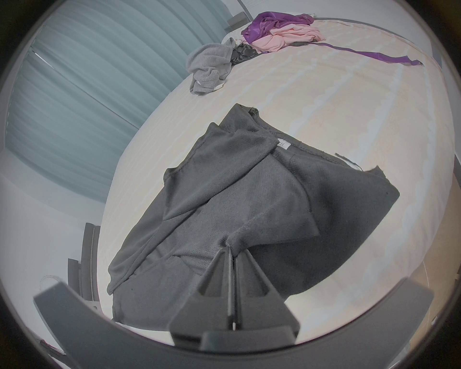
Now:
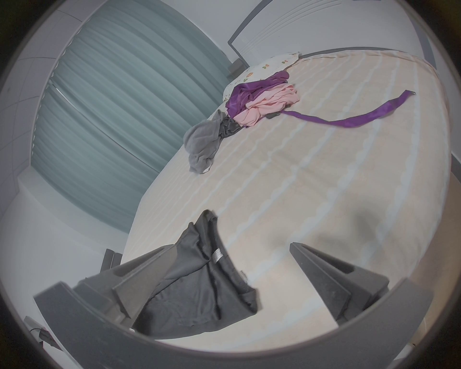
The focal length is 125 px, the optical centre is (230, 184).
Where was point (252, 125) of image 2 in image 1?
[275, 51]
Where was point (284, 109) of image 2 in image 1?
[312, 41]
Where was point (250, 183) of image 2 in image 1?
[298, 78]
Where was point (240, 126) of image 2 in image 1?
[258, 53]
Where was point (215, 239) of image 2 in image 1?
[268, 130]
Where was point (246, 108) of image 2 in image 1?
[270, 34]
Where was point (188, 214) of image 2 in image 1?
[198, 129]
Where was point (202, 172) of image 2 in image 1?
[212, 90]
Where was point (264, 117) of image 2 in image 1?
[289, 45]
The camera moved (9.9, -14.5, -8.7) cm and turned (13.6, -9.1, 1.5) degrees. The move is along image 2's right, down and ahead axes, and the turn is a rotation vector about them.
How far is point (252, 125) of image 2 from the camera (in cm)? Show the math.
Match in image 1: (275, 51)
Lens distortion: too large to triangulate
Depth by eye ≈ 40.6 cm
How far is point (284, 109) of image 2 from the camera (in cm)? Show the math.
Match in image 1: (312, 41)
Lens distortion: too large to triangulate
Depth by eye ≈ 33.1 cm
